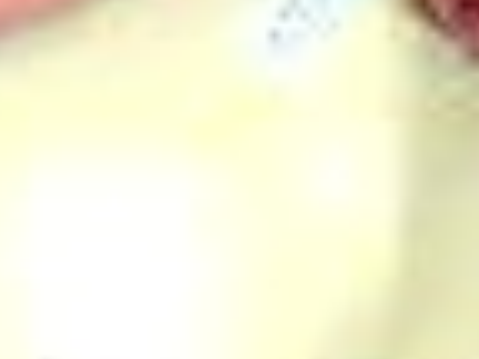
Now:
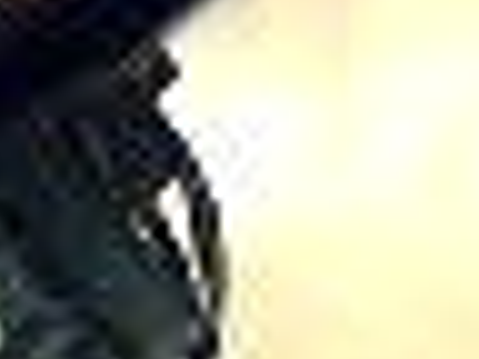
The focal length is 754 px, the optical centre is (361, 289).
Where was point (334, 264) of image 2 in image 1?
[34, 168]
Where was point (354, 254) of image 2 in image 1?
[43, 165]
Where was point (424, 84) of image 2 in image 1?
[79, 97]
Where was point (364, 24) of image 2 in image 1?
[53, 69]
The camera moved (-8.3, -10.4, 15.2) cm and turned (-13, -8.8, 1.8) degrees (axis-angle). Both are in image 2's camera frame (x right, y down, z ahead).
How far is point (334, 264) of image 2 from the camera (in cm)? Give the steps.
Same point in image 1: (34, 168)
Lens distortion: too large to triangulate
Estimated depth ≈ 12.8 cm
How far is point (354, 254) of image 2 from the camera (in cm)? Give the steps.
Same point in image 1: (43, 165)
Lens distortion: too large to triangulate
Estimated depth ≈ 12.9 cm
